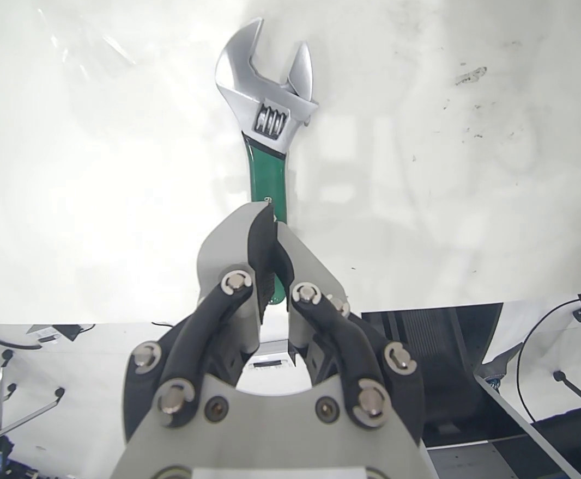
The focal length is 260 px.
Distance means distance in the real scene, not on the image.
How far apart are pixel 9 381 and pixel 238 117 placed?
272.4 centimetres

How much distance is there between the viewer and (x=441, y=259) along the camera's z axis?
0.543 feet

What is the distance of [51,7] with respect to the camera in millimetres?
85

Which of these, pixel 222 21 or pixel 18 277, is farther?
pixel 18 277

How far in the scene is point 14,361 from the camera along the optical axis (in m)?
1.48

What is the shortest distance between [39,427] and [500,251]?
3477 millimetres

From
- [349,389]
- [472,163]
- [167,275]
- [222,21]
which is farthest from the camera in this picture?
[167,275]

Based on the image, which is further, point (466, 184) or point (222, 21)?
point (466, 184)

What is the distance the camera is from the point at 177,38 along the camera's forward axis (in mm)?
95

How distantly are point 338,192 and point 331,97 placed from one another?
0.05 metres

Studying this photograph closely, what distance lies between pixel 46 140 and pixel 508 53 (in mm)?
217

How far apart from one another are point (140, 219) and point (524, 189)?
213 millimetres

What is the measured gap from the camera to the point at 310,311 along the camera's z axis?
0.282ft

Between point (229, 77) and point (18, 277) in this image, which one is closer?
point (229, 77)

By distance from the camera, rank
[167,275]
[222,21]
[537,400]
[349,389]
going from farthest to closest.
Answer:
[537,400], [167,275], [222,21], [349,389]

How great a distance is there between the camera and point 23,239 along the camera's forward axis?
6.10 inches

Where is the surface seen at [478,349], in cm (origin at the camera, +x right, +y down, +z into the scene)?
(48.1, 28.1, 68.2)

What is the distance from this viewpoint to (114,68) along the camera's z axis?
100 millimetres

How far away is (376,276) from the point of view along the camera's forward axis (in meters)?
0.17

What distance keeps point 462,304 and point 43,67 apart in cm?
27.8

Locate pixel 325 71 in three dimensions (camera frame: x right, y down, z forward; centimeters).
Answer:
(1.5, -7.0, 10.4)

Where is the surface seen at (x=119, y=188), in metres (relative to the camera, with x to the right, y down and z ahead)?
(-0.094, -0.028, 0.134)

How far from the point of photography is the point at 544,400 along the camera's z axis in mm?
1622
